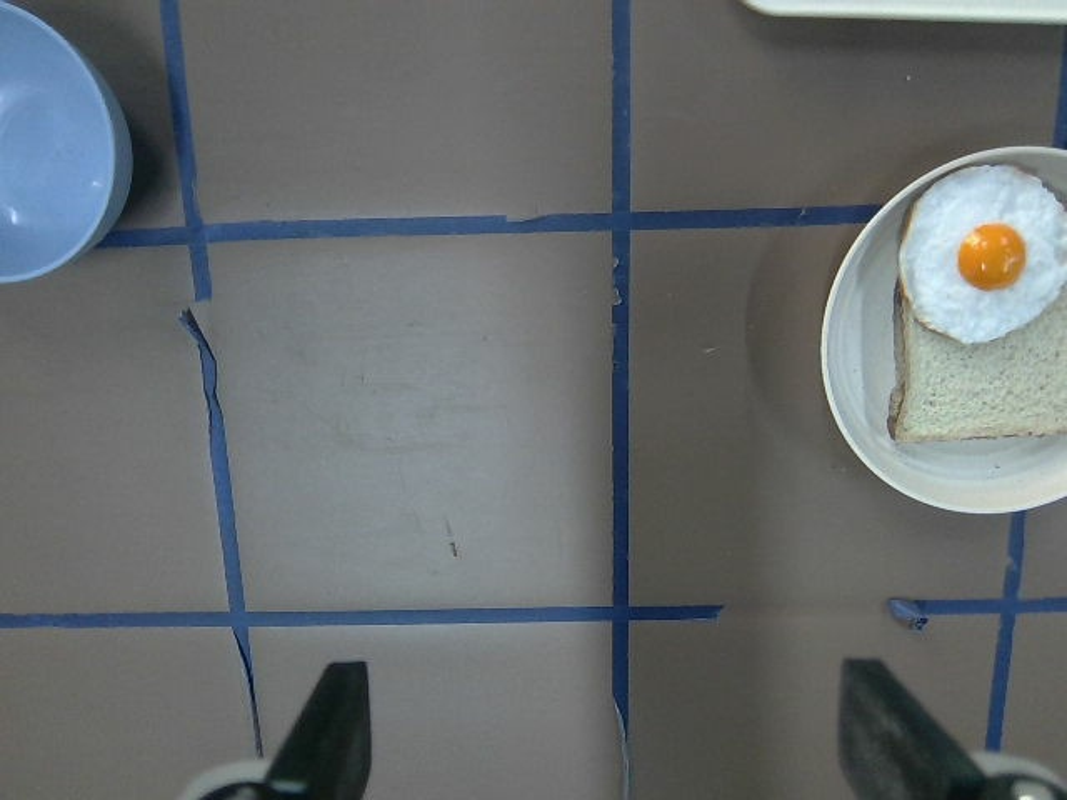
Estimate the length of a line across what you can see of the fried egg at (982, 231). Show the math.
True size ≈ 9.3 cm
Endpoints: (982, 165), (982, 340)
Apparent size = 340 − 165 = 175 px
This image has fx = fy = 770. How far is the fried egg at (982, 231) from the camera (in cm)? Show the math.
Distance from the camera = focal length × true size ÷ apparent size = 770 × 9.3 ÷ 175 = 40.9 cm
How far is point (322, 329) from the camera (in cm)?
45.5
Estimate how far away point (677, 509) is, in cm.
47.2
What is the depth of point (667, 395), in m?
0.458
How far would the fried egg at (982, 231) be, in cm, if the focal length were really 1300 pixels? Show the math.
Distance from the camera = focal length × true size ÷ apparent size = 1300 × 9.3 ÷ 175 = 69.1 cm
